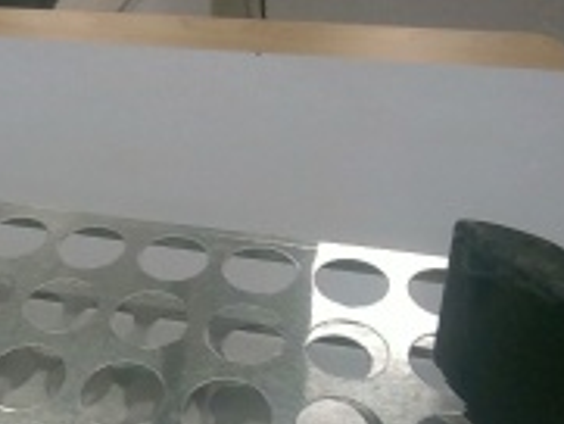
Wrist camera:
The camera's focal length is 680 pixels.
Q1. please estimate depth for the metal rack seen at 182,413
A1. about 13.9 cm

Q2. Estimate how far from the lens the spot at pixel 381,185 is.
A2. about 34.0 cm

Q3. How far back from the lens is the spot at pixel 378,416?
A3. about 14.3 cm

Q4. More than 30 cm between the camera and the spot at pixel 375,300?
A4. nope

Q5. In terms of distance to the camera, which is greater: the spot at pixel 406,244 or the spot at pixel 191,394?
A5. the spot at pixel 406,244

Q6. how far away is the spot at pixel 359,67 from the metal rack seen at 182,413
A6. about 33.5 cm

